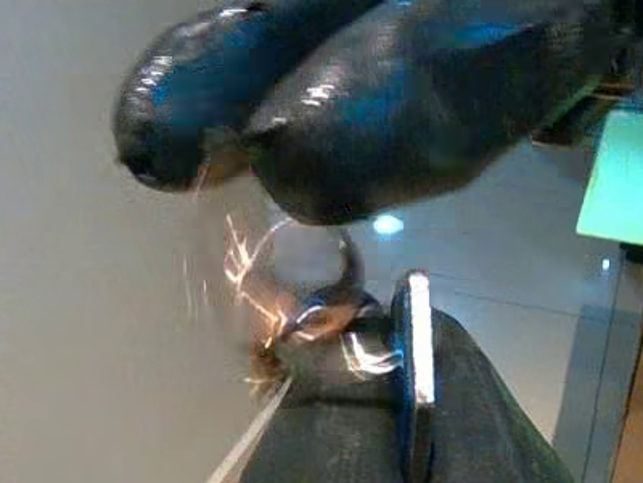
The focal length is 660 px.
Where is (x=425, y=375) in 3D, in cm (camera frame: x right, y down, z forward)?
(1.1, 1.4, 6.9)

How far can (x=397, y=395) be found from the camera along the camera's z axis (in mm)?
72

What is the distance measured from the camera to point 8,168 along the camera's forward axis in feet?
1.989

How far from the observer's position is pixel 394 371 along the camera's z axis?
7.5cm

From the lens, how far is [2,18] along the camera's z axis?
0.577 meters

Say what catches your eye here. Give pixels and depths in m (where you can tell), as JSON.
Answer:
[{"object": "key ring", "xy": [298, 260]}, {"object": "silver key", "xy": [415, 359], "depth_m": 0.071}]

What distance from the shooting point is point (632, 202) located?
2.720ft

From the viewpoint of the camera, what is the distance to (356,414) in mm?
69

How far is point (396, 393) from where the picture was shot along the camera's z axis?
72mm

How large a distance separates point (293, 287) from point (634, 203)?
84.6cm

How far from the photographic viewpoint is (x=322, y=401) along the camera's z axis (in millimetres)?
71

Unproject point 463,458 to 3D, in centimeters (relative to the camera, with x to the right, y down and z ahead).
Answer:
(1.4, 2.2, 6.6)
